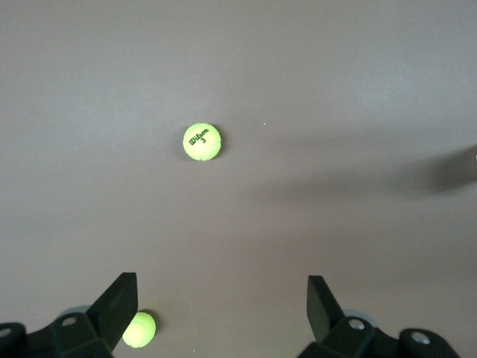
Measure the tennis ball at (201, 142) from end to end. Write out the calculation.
Actual span ≈ 6.8 cm
Edge pixels: (182, 142), (220, 142)
Span in pixels = 220 - 182 = 38 px
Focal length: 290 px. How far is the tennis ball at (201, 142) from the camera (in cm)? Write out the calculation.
Depth = focal length · actual span / span in pixels = 290 · 6.8 / 38 = 51.9 cm
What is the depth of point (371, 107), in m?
0.555
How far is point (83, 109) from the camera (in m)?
0.549
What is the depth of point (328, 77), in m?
0.544
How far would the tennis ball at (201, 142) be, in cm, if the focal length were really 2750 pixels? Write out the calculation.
Depth = focal length · actual span / span in pixels = 2750 · 6.8 / 38 = 492.1 cm
